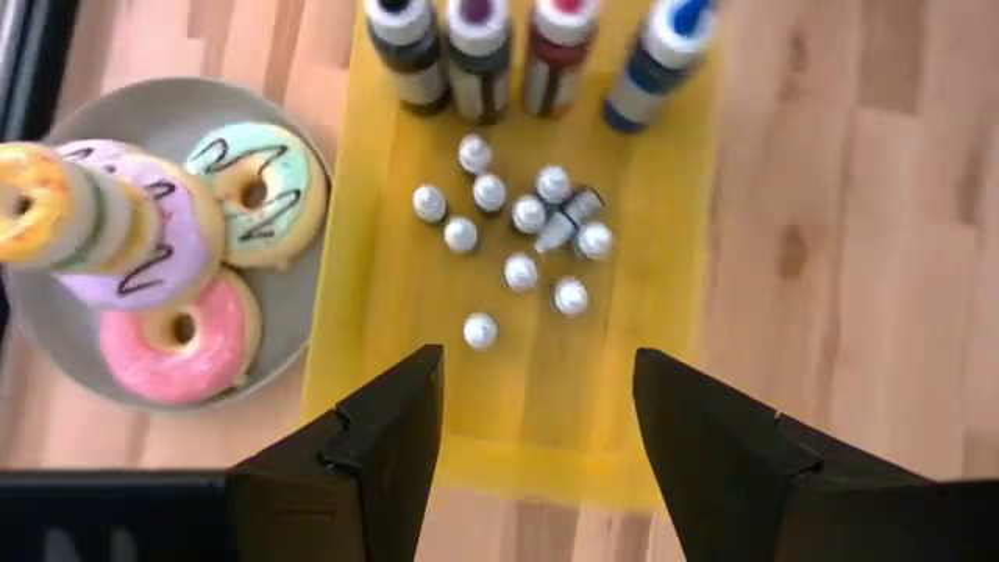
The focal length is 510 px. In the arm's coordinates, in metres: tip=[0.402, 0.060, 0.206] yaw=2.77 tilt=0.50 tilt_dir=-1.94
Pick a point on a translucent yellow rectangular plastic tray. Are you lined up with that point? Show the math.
Translucent yellow rectangular plastic tray: at (542, 439)
Where the gripper would land: (523, 366)
Gap right in the picture: about 0.010 m
Gap up in the picture: about -0.043 m
Picture right, in the arm's axes = (cos(yaw), sin(yaw)) = (cos(2.77), sin(2.77)) = (-0.932, 0.363)
Picture up, in the arm's axes = (-sin(yaw), cos(yaw)) = (-0.363, -0.932)
Move = gap right * picture right + gap up * picture up = 0.010 * (-0.932, 0.363) + (-0.043) * (-0.363, -0.932) = (0.006, 0.044) m
New position = tip + move = (0.402, 0.060) + (0.006, 0.044) = (0.408, 0.104) m
Length of the move = sqrt(0.006^2 + 0.044^2) = 0.044 m
Lined up (within 0.02 m)? 0.044 >= 0.02, so no
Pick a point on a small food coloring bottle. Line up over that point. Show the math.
Small food coloring bottle: at (675, 38)
Where the gripper would land: (523, 366)
Gap right in the picture: about 0.065 m
Gap up in the picture: about 0.142 m
Picture right, in the arm's axes = (cos(yaw), sin(yaw)) = (cos(2.77), sin(2.77)) = (-0.932, 0.363)
Picture up, in the arm's axes = (-sin(yaw), cos(yaw)) = (-0.363, -0.932)
Move = gap right * picture right + gap up * picture up = 0.065 * (-0.932, 0.363) + 0.142 * (-0.363, -0.932) = (-0.112, -0.109) m
New position = tip + move = (0.402, 0.060) + (-0.112, -0.109) = (0.290, -0.049) m
Length of the move = sqrt((-0.112)^2 + (-0.109)^2) = 0.156 m
Already lined up (within 0.02 m)? 0.156 >= 0.02, so no
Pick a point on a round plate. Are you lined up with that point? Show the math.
Round plate: at (158, 114)
Where the gripper would land: (523, 366)
Gap right in the picture: about -0.219 m
Gap up in the picture: about 0.152 m
Picture right, in the arm's axes = (cos(yaw), sin(yaw)) = (cos(2.77), sin(2.77)) = (-0.932, 0.363)
Picture up, in the arm's axes = (-sin(yaw), cos(yaw)) = (-0.363, -0.932)
Move = gap right * picture right + gap up * picture up = -0.219 * (-0.932, 0.363) + 0.152 * (-0.363, -0.932) = (0.149, -0.221) m
New position = tip + move = (0.402, 0.060) + (0.149, -0.221) = (0.551, -0.161) m
Length of the move = sqrt(0.149^2 + (-0.221)^2) = 0.267 m
Lined up (within 0.02 m)? 0.267 >= 0.02, so no
